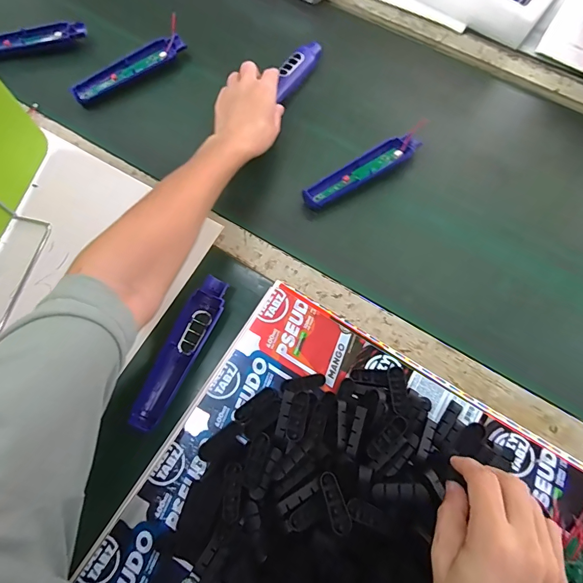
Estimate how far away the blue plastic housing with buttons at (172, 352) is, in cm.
42.1
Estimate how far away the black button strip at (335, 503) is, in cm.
33.2
